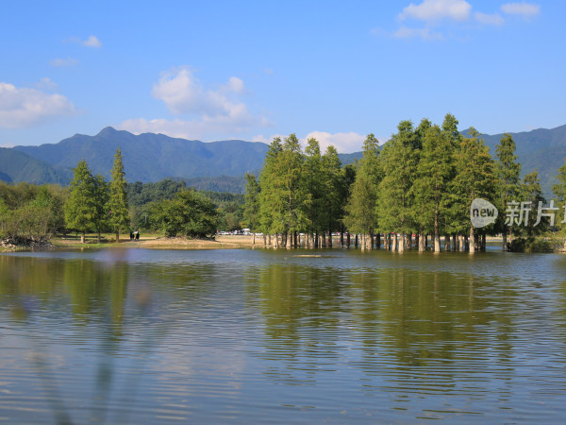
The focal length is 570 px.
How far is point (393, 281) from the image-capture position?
154ft

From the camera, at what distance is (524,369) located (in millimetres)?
16460

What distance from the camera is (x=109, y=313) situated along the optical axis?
28.4 m

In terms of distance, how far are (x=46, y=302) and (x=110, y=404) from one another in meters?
21.2

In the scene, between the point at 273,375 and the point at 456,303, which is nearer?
the point at 273,375

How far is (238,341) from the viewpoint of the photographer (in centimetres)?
2091

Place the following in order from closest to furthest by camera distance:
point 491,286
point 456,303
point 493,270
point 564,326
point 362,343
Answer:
1. point 362,343
2. point 564,326
3. point 456,303
4. point 491,286
5. point 493,270

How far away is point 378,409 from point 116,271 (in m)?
48.5

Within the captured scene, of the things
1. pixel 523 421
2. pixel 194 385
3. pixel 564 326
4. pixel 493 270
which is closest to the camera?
pixel 523 421

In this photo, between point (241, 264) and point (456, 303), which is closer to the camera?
point (456, 303)

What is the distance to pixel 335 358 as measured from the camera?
18.0 metres

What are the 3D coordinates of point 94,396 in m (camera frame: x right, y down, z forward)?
(-4.51, 4.40, 13.82)

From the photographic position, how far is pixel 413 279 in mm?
49860

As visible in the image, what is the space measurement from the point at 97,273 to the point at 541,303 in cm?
3894

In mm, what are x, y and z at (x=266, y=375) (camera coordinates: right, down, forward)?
(-452, 4510, 15796)

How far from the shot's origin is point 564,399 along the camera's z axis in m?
13.3

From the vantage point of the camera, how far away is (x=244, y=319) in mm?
26432

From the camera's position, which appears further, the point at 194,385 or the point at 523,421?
the point at 194,385

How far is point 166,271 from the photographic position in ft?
191

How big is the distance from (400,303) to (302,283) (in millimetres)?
13729

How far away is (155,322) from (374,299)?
14.5m

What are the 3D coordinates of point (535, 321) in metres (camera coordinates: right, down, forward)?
(11.76, 5.08, 26.15)

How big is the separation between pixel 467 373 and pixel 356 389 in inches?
149
